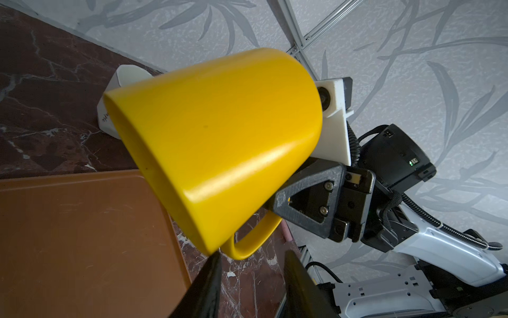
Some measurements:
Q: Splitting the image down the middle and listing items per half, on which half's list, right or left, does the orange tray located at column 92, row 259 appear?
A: left
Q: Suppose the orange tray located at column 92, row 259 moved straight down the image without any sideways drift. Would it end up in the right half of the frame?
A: no
